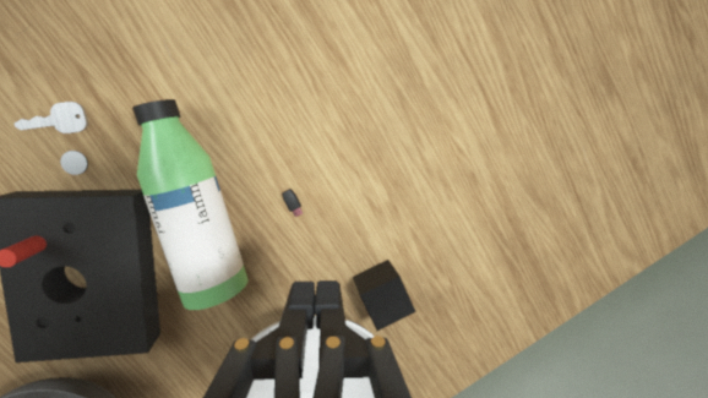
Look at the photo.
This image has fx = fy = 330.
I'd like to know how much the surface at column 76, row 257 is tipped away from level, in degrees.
0°
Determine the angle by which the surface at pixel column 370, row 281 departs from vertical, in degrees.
0°
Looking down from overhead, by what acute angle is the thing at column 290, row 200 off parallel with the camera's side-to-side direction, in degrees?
65°
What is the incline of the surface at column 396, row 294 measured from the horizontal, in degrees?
0°
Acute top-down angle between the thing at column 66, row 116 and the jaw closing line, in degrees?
7°
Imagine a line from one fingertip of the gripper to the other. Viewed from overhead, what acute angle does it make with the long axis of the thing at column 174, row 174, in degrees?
78°
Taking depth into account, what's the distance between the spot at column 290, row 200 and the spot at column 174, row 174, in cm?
10 centimeters
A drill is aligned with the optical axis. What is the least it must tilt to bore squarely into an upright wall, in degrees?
73°
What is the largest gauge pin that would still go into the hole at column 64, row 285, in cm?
3 centimeters
